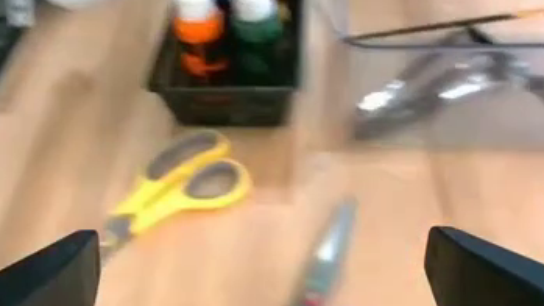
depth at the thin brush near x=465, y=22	44.9 cm
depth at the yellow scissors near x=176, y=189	35.3 cm
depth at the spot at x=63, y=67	45.9 cm
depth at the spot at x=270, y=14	35.5 cm
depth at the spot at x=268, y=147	38.4 cm
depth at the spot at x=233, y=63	39.1 cm
